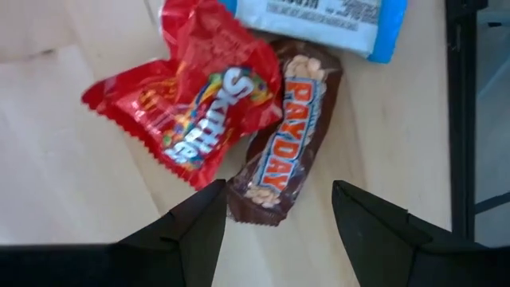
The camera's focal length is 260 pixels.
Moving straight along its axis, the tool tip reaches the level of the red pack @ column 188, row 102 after 0.8 centimeters.
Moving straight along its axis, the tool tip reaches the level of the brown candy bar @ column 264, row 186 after 1.9 centimeters.
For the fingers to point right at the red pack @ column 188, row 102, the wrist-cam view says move up.
